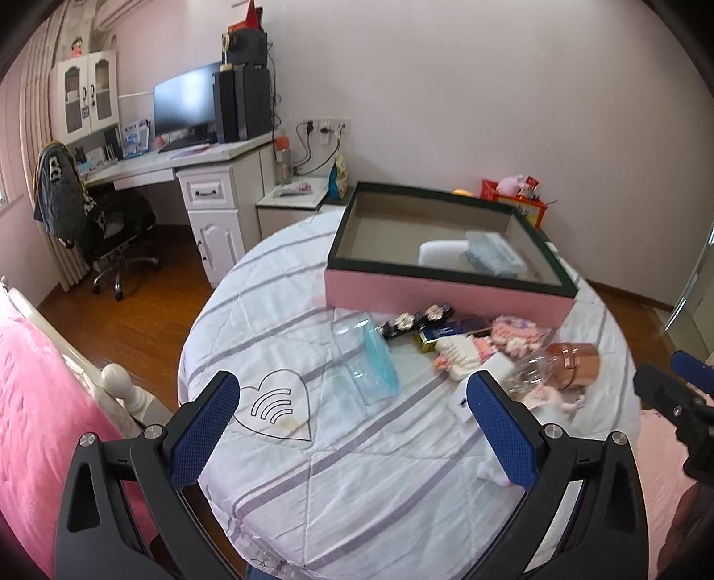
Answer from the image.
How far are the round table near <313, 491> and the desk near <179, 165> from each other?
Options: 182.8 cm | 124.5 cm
124.5 cm

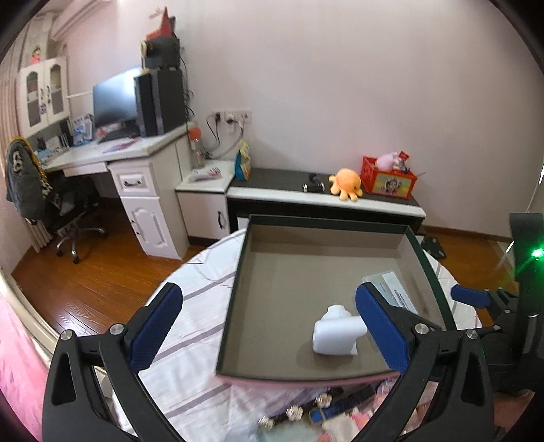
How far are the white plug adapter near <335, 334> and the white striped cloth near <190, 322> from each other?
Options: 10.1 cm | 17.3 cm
17.3 cm

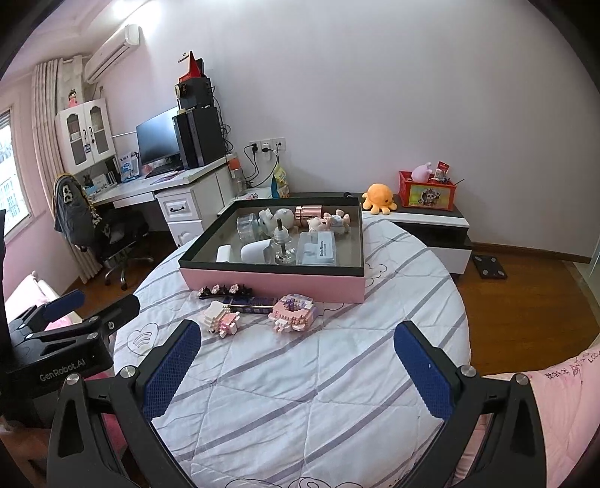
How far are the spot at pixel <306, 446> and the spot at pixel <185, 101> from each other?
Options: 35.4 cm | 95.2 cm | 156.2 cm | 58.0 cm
156.2 cm

